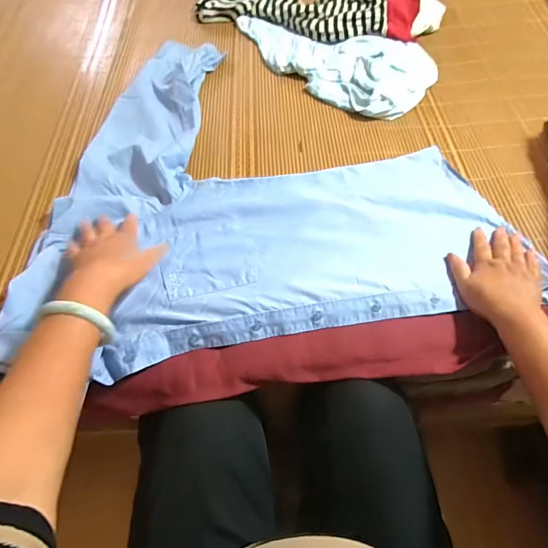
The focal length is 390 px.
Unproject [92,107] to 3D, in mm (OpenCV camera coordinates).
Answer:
(-351, -323, 757)

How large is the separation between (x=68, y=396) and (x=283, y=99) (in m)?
0.65

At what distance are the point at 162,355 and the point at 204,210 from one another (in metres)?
0.23

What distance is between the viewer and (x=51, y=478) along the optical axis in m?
0.31

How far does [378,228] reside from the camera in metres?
0.58

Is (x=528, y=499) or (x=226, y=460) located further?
(x=528, y=499)

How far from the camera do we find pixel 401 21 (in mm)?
844

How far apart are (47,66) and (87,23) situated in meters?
0.18

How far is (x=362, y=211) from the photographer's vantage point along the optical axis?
0.60 metres

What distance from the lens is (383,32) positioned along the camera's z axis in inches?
32.92

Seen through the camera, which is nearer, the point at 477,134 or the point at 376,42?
the point at 477,134

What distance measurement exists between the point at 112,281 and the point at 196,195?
0.746 ft

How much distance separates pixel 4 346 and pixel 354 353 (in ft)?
1.38

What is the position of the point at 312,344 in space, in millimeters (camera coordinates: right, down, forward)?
(49, 90, 502)

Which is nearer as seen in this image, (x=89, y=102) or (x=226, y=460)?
(x=226, y=460)

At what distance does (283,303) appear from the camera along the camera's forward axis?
1.656 feet

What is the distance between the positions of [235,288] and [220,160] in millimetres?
267

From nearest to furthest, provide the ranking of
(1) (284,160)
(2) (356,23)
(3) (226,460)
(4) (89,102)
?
(3) (226,460), (1) (284,160), (4) (89,102), (2) (356,23)

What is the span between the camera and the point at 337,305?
509 mm

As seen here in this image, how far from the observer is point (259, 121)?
737 millimetres

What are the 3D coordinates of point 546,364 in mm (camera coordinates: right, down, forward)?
(276, 92, 405)

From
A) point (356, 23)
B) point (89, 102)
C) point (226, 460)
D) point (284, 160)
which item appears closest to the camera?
point (226, 460)

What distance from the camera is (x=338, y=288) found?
52.2 centimetres
